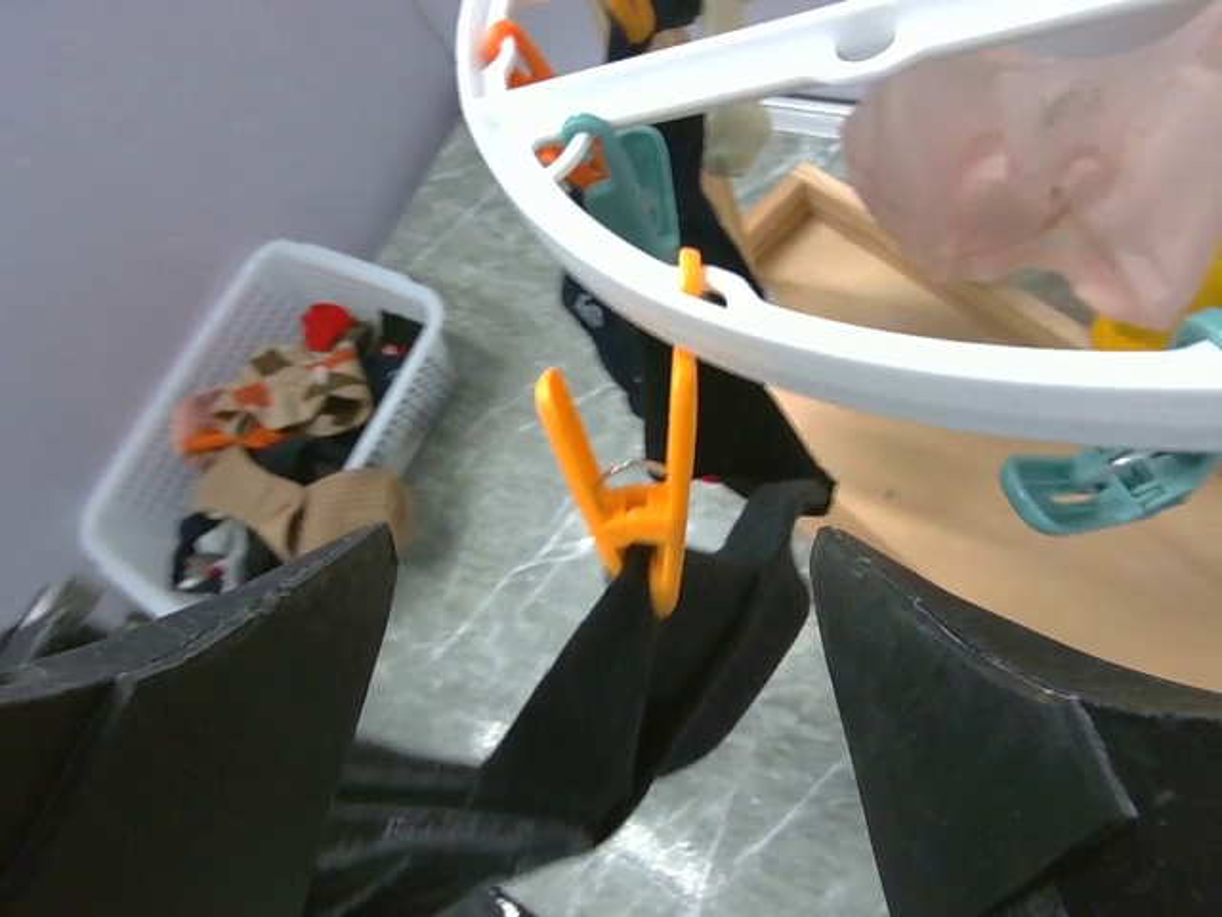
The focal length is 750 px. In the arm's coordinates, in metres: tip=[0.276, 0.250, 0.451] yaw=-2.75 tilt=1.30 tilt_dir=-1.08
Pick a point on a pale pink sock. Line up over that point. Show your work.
Pale pink sock: at (1033, 151)
Where the gripper would land: (633, 571)
Gap right in the image: about 0.157 m
Gap up in the image: about 0.267 m
Image right, in the arm's axes = (cos(yaw), sin(yaw)) = (cos(-2.75), sin(-2.75)) = (-0.924, -0.382)
Image up, in the arm's axes = (-sin(yaw), cos(yaw)) = (0.382, -0.924)
Move = gap right * image right + gap up * image up = 0.157 * (-0.924, -0.382) + 0.267 * (0.382, -0.924) = (-0.043, -0.307) m
New position = tip + move = (0.276, 0.250) + (-0.043, -0.307) = (0.233, -0.057) m
Length of the move = sqrt((-0.043)^2 + (-0.307)^2) = 0.310 m
Lined up before moving (within 0.02 m)? 0.310 >= 0.02, so no
